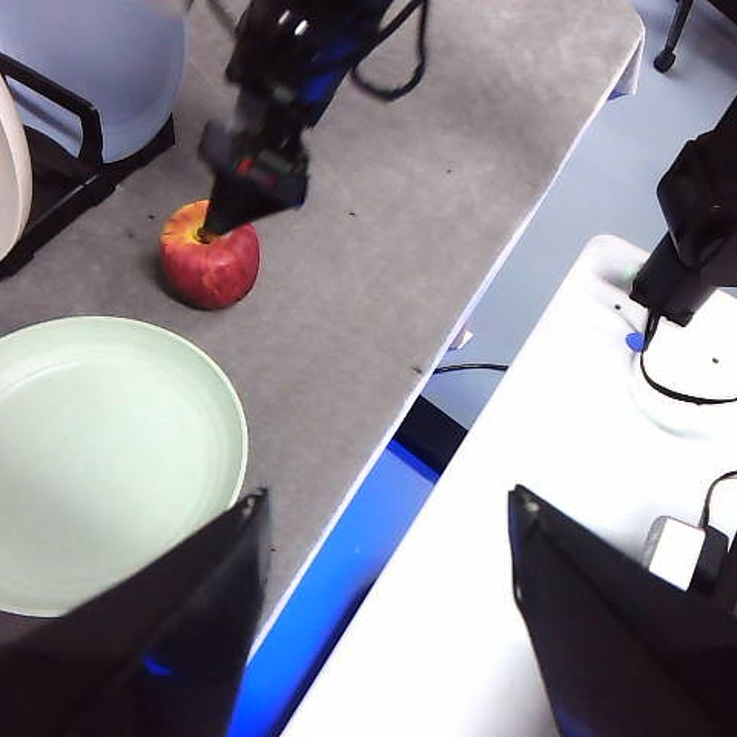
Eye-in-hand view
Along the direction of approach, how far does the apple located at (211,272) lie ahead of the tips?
37.6 centimeters
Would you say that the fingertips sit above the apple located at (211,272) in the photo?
No
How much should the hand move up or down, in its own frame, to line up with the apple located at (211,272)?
3.6 centimeters down
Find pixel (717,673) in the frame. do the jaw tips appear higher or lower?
Higher
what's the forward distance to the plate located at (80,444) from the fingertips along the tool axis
30.6 centimeters
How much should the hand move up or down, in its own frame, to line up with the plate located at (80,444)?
13.5 centimeters down
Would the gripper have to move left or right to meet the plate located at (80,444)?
Left
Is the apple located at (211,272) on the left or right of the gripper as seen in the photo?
Left
